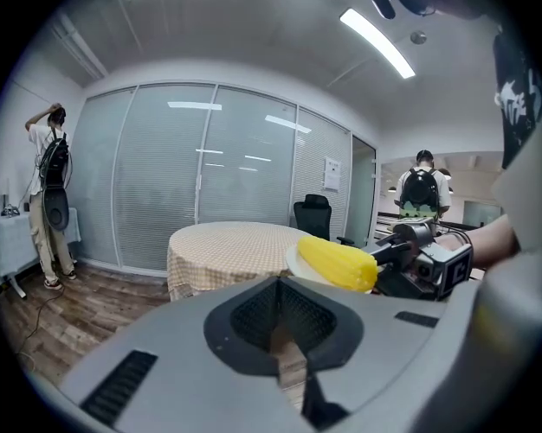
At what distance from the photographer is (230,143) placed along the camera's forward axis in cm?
129.6

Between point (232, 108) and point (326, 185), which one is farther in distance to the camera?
point (326, 185)

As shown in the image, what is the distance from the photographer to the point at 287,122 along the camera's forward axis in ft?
4.79

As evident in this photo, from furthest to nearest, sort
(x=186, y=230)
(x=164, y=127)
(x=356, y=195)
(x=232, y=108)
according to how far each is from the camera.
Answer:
(x=356, y=195) > (x=232, y=108) > (x=164, y=127) > (x=186, y=230)

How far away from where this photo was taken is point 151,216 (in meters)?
1.12

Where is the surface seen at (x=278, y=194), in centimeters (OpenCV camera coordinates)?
(8.9, -26.3, 156.5)

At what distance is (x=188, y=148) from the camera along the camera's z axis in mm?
1155

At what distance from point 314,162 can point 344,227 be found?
116.4 cm

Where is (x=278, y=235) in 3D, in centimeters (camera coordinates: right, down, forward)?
(5.3, 13.9, 94.1)

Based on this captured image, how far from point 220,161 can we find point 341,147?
5.947ft

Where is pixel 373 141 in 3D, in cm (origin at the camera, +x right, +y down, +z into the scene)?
(209.8, -154.2, 202.9)

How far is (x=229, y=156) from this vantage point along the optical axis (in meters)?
1.32

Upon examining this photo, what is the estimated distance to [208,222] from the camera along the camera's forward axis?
1.35 meters

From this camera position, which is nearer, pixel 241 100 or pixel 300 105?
pixel 241 100

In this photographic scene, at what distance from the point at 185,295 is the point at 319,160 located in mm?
1970

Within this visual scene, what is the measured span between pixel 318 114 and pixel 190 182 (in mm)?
1942

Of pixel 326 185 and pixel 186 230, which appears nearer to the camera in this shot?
pixel 186 230

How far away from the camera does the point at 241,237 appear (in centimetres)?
82.0

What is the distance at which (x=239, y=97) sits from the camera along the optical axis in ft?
4.00

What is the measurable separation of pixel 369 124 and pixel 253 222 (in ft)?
9.78

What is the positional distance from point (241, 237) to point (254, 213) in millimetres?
708

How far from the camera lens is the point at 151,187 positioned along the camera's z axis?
1080 mm

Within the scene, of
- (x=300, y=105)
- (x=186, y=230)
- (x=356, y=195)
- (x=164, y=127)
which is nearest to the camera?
(x=186, y=230)
